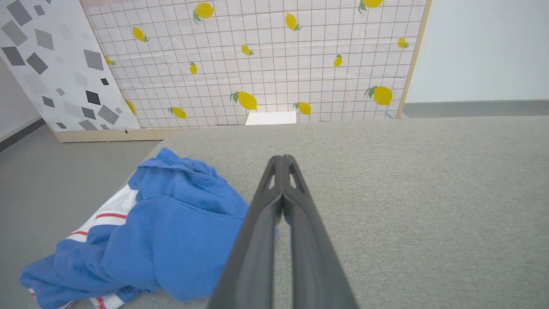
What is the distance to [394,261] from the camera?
7.75 inches

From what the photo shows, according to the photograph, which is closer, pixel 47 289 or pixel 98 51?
pixel 47 289

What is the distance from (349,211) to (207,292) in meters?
0.17

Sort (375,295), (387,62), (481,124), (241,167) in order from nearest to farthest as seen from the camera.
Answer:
1. (375,295)
2. (241,167)
3. (481,124)
4. (387,62)

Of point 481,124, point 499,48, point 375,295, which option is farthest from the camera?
point 499,48

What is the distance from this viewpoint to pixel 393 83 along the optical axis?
2.618 feet

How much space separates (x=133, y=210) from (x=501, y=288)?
351mm

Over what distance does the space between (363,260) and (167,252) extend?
0.592 ft

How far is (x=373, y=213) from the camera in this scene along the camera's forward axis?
0.24 metres

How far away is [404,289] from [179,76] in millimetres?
922

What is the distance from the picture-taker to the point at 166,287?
169 mm

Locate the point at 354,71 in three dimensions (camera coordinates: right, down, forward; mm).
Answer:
(304, -283, 784)

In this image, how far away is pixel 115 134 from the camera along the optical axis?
1039 millimetres

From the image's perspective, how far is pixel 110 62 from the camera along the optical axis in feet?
2.71

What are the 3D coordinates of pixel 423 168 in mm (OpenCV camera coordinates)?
(212, 30, 292)

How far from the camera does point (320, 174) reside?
0.30 metres

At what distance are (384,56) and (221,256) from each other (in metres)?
0.83

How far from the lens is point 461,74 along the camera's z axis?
918mm

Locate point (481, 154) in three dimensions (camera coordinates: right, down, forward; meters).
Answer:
(0.314, 0.012, 0.304)

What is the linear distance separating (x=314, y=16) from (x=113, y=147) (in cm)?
109.5

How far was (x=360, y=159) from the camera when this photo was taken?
0.32 m

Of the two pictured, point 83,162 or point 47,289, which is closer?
point 47,289

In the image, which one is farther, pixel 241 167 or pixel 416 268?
pixel 241 167
